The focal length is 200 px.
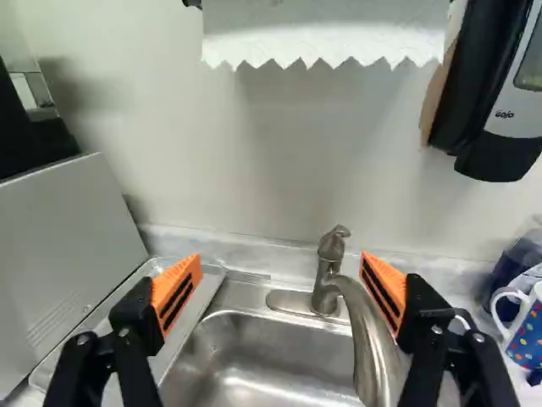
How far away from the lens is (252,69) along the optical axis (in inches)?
13.63

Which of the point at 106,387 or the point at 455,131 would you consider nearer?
the point at 455,131

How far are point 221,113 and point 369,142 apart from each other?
0.287 metres

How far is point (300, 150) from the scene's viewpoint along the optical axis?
40.0 cm

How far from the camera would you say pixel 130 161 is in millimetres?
493

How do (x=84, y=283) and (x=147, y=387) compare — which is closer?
(x=147, y=387)

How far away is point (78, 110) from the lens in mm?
450

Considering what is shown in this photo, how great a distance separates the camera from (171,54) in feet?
1.175

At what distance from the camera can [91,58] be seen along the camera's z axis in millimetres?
386

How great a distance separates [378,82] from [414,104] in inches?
2.70

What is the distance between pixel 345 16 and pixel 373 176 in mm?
290

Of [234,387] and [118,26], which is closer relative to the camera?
[118,26]

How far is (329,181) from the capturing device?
420 mm

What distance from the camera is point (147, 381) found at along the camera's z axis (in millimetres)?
83

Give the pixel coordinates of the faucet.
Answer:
(329,292)

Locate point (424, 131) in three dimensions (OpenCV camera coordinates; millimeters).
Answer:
(248, -136, 341)

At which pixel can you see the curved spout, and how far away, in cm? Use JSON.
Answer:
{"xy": [373, 340], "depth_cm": 20.3}

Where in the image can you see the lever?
(338, 233)

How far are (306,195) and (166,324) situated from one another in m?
0.360

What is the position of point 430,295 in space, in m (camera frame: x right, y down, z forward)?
(0.088, 0.049, 0.117)
